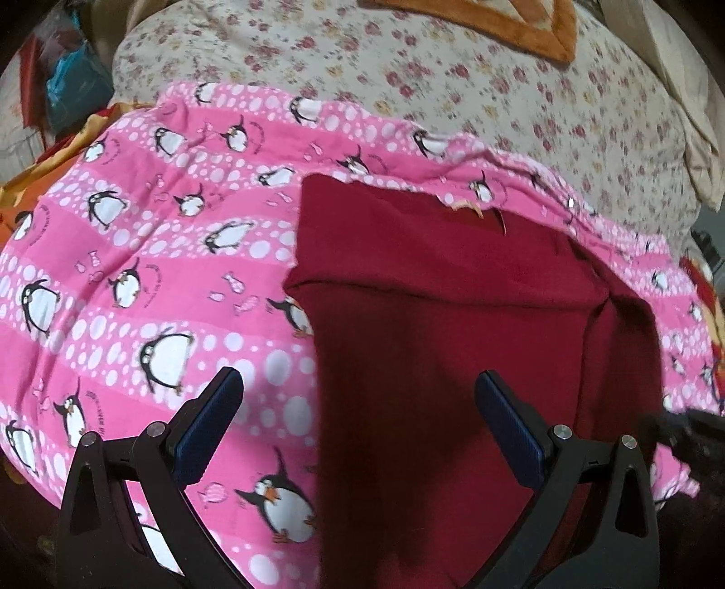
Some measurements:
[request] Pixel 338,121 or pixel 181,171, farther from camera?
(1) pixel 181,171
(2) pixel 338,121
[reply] (2)
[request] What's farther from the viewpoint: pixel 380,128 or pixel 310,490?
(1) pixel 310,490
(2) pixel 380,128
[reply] (2)
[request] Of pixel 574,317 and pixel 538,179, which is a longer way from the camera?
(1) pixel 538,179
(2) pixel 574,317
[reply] (1)
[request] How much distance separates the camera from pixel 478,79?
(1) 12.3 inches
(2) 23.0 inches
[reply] (1)
